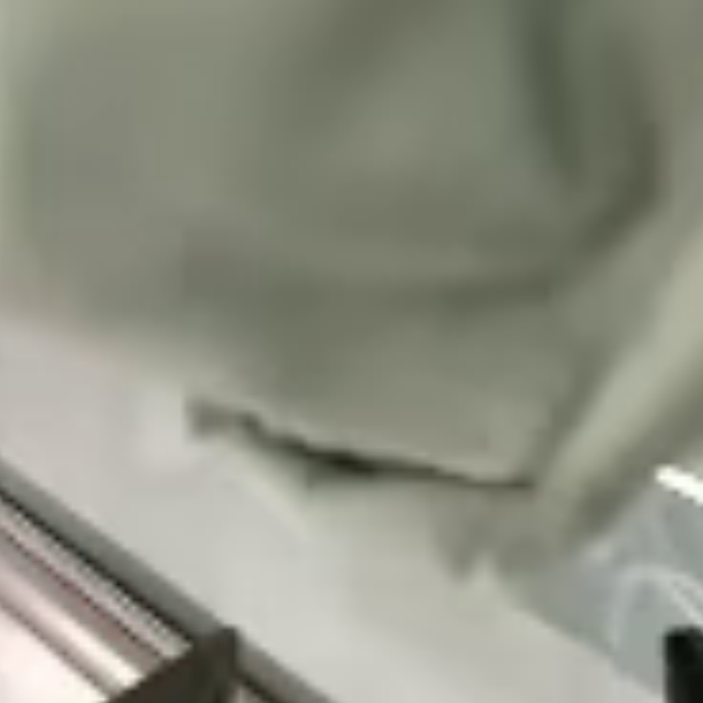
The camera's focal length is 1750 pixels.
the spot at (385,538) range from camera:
337 mm
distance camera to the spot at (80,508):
432 mm
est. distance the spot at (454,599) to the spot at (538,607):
23 mm
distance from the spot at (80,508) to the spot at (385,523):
121 mm
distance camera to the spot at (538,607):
309 mm
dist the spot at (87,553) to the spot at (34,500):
24 mm
